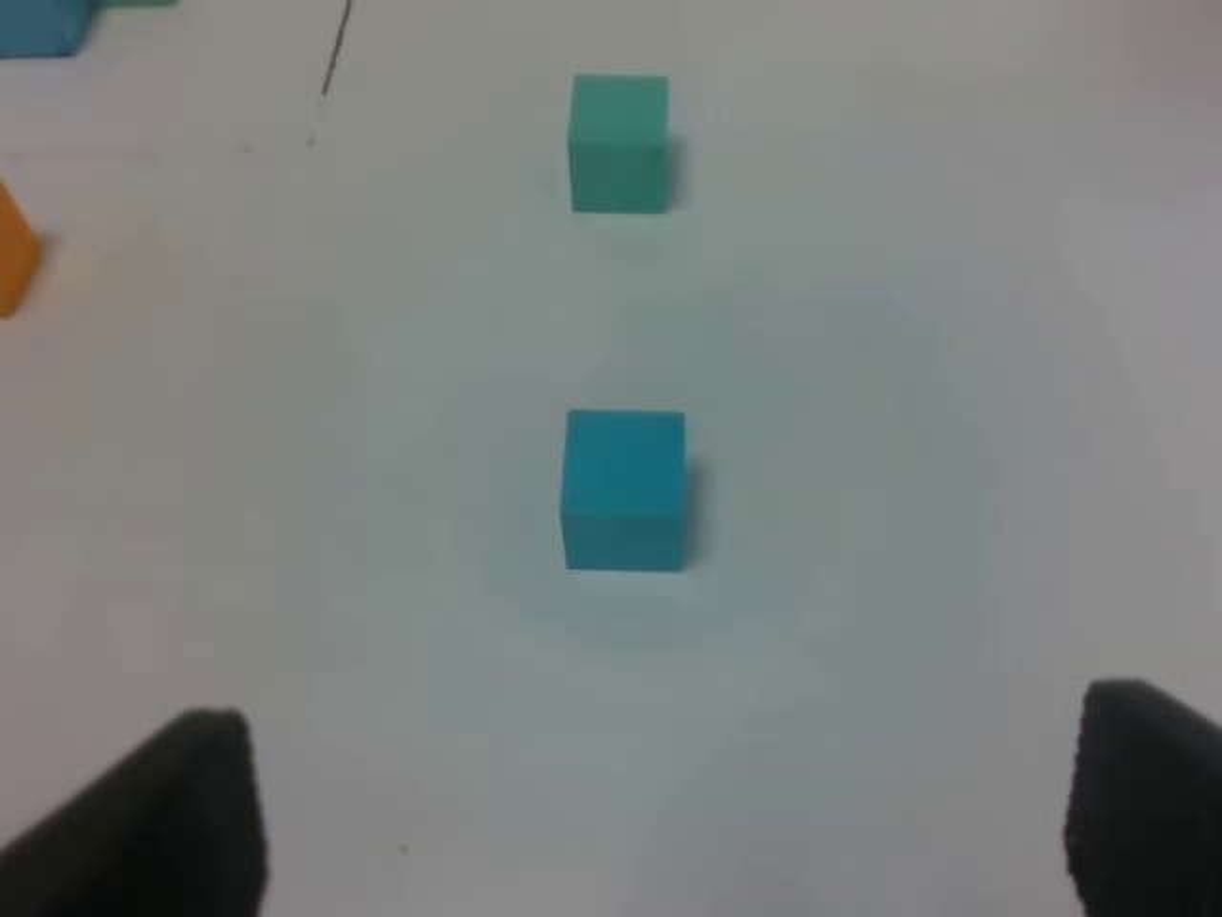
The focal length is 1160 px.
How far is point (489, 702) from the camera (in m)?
0.38
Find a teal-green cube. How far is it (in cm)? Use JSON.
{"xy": [619, 142], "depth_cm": 47.5}
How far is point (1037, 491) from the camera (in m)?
0.42
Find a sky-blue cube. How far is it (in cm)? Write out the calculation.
Pixel: (625, 490)
Edges: (623, 411), (623, 570)
Size in the image = 570 − 411 = 159 px
Real size ≈ 5.5 cm
Distance from the camera = focal length × real size / size in the image = 1160 × 5.5 / 159 = 40.1 cm
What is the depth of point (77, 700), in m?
0.38
